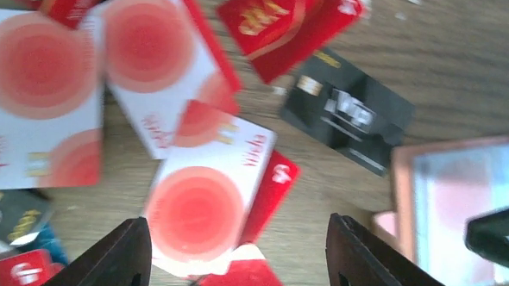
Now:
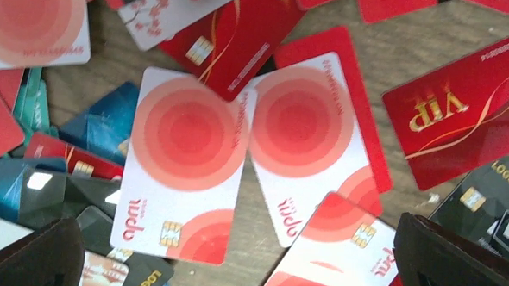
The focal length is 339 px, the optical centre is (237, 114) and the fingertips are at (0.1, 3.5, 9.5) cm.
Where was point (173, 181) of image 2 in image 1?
[30, 112]
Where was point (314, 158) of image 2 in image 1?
[166, 72]
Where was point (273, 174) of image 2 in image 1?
[132, 92]
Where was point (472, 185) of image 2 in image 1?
[306, 74]
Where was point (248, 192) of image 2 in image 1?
[112, 115]
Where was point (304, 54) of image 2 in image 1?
out of view
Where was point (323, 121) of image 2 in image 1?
[166, 37]
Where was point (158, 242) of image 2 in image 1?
[25, 175]
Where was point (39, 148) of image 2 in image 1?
out of view
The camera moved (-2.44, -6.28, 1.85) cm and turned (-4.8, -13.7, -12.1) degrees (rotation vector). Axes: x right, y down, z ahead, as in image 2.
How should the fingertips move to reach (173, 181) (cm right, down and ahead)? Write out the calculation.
Same point in image 1: (30, 112)
Lens distortion: small
Corrected for the turn = (30, 112) rotated by (4.8, 13.7, 12.1) degrees = (134, 54)
Shift in y = 54 - 181 = -127 px
Pixels from centre = 54 - 114 = -60 px
Depth = (focal length · move down - pixels from centre · move ahead) / shift = (339 · (-6.28) - (-60) · 1.85) / (-127) = (-2128.92 - (-111)) / (-127) = -2017.92 / (-127) = 15.9 cm
Right of the camera = (x - centre x) · depth / focal length = (173 - 237) · 15.9 / 339 = -3.0 cm
Down from the camera = (y - centre y) · depth / focal length = (181 - 114) · 15.9 / 339 = 3.1 cm
Offset = (right, down, depth) - fingertips = (-3.0, 3.1, 15.9) - (0.1, 3.5, 9.5) = (-3.1, -0.4, 6.4) cm
Between the fingers? no
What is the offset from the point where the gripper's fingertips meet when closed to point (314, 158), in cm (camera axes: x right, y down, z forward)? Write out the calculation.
Same point in image 1: (166, 72)
Lens distortion: small
Corrected for the turn = (166, 72) rotated by (4.8, 13.7, 12.1) degrees = (260, 38)
Shift in y = 38 - 158 = -120 px
Pixels from centre = 38 - 114 = -76 px
Depth = (focal length · move down - pixels from centre · move ahead) / shift = (339 · (-6.28) - (-76) · 1.85) / (-120) = (-2128.92 - (-140.6)) / (-120) = -1988.32 / (-120) = 16.6 cm
Right of the camera = (x - centre x) · depth / focal length = (314 - 237) · 16.6 / 339 = 3.8 cm
Down from the camera = (y - centre y) · depth / focal length = (158 - 114) · 16.6 / 339 = 2.2 cm
Offset = (right, down, depth) - fingertips = (3.8, 2.2, 16.6) - (0.1, 3.5, 9.5) = (3.7, -1.3, 7.1) cm
Between the fingers? no
